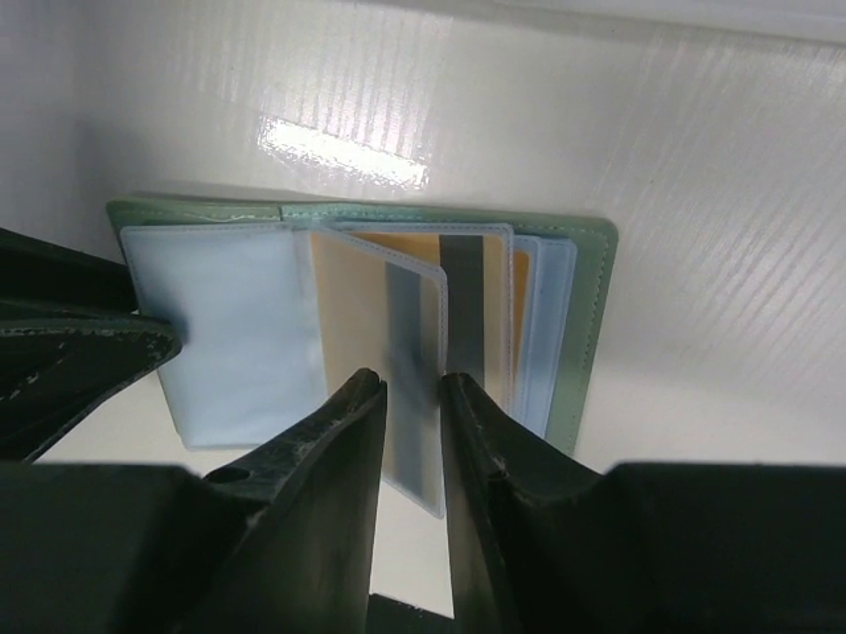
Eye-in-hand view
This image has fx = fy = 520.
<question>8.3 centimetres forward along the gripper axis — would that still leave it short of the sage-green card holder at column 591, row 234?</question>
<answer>no</answer>
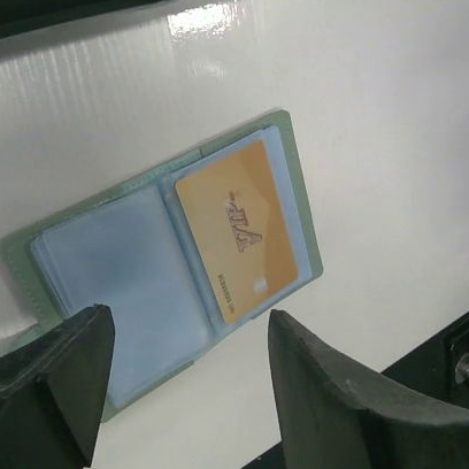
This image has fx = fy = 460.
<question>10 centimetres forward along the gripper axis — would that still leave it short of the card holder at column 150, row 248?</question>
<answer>no</answer>
